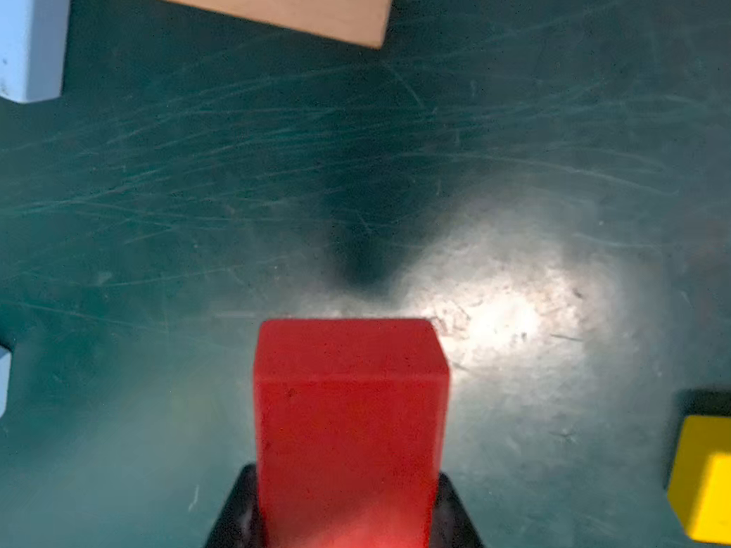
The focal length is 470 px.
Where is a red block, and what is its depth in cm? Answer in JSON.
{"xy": [349, 380], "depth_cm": 7.2}
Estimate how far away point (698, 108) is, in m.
0.108
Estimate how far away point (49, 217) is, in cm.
14.2
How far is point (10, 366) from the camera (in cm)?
16.2
